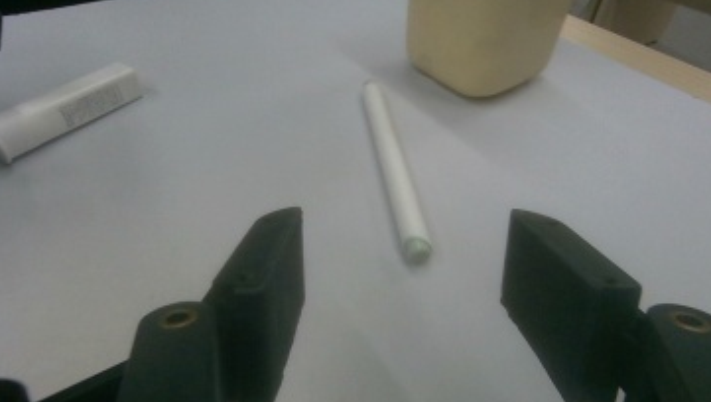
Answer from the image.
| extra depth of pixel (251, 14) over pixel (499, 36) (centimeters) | 14.1 |
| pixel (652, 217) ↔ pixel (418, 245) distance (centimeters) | 12.5 |
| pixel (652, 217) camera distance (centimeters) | 21.2 |
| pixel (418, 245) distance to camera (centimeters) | 19.0 |
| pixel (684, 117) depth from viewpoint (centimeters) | 27.5 |
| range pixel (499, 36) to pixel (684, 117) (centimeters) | 14.2 |
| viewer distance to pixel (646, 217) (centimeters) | 21.2 |
